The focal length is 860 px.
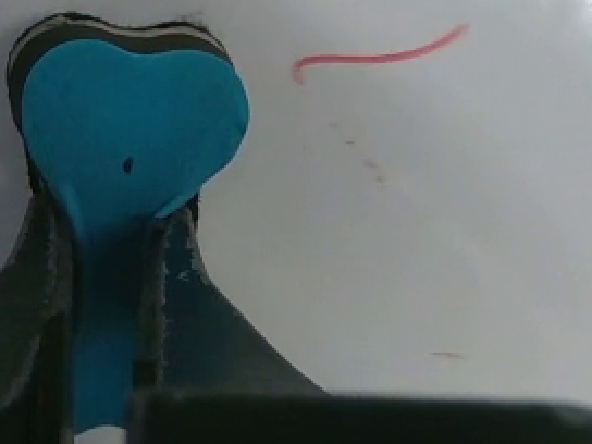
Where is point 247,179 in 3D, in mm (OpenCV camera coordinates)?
(-8, -7, 144)

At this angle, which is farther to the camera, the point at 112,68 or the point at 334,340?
the point at 334,340

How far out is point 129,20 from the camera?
0.130 metres

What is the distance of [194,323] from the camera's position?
9.1 cm

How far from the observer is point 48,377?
76mm

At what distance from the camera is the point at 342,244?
151 mm

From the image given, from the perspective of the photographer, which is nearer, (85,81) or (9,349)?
(9,349)

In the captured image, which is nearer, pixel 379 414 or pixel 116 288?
pixel 379 414

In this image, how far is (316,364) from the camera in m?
0.158

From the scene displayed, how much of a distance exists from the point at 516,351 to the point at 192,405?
0.137m

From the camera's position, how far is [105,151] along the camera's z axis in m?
0.125

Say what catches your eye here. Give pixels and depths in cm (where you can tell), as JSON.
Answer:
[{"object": "blue heart-shaped eraser", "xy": [131, 127], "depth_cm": 12.5}, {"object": "short red stroke", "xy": [381, 53]}, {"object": "whiteboard", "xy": [512, 312], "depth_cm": 16.0}]

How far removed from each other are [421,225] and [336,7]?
1.62 inches

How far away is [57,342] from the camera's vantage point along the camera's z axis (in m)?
0.086

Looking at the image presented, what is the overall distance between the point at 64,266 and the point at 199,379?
0.038 meters

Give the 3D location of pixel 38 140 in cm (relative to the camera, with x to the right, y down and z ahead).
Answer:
(-3.8, -1.2, 12.2)

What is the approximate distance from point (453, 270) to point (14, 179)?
7.9 cm

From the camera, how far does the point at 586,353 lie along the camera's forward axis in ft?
0.544
